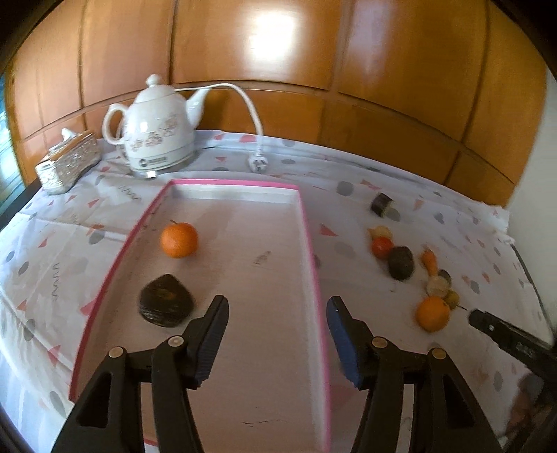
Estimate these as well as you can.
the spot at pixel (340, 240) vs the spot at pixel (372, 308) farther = spot at pixel (340, 240)
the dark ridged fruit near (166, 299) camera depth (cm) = 15
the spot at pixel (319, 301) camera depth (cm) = 16
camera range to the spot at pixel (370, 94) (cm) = 36
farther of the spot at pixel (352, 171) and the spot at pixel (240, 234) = spot at pixel (352, 171)
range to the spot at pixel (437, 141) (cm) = 39
